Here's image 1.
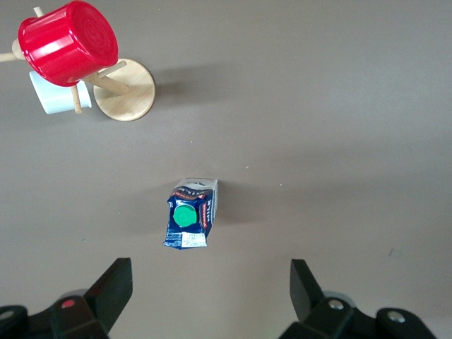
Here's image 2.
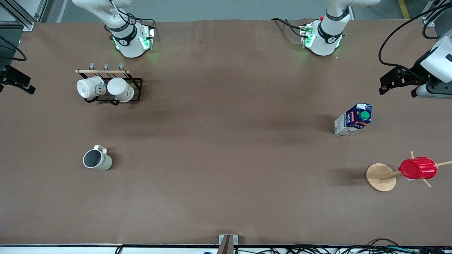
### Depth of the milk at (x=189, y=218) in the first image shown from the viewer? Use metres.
0.403

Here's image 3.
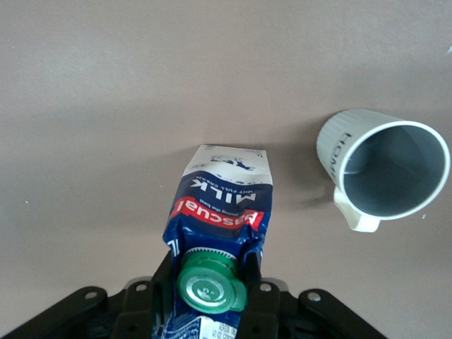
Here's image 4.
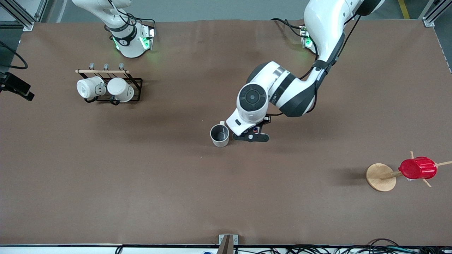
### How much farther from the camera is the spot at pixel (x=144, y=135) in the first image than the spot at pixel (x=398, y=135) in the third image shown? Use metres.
0.328

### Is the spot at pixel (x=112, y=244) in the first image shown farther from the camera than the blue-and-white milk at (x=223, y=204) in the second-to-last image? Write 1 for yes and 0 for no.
1

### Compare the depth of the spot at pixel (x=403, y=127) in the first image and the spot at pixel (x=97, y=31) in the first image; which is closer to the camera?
spot at pixel (x=97, y=31) in the first image

